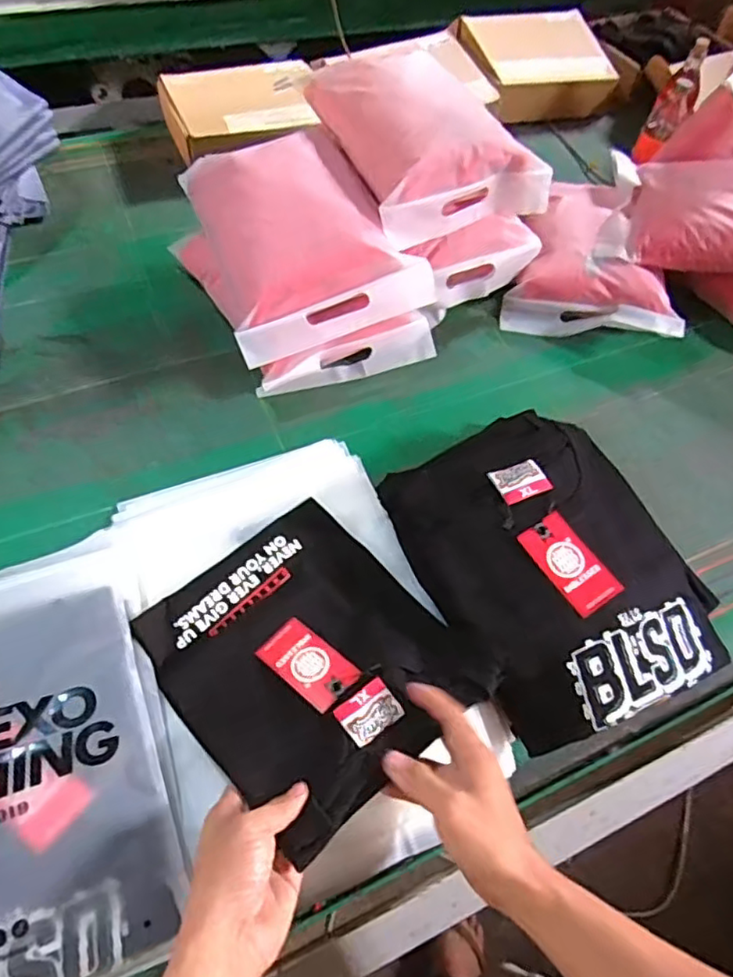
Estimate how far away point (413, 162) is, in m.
0.751
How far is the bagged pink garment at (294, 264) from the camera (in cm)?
76.6
